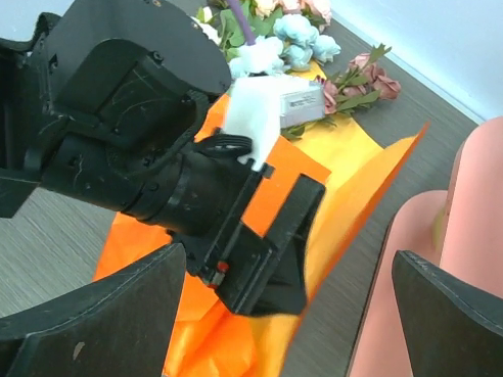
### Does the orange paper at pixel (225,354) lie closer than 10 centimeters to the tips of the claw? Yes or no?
no

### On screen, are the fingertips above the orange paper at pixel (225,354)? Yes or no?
yes

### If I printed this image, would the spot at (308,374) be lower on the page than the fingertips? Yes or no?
yes

